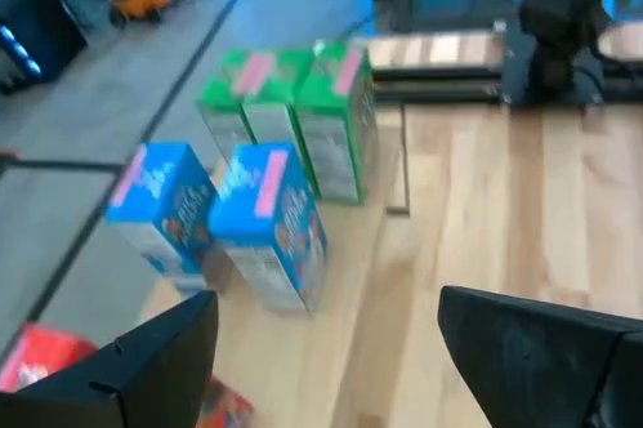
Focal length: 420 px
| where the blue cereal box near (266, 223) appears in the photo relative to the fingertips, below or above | above |
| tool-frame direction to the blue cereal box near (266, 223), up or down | down |
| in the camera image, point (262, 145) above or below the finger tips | above |
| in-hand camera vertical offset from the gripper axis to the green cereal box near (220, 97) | 4.6 cm up |
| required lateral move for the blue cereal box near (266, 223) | left |
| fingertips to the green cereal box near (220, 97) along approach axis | 26.9 cm |
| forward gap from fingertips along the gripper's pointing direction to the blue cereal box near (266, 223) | 14.5 cm |
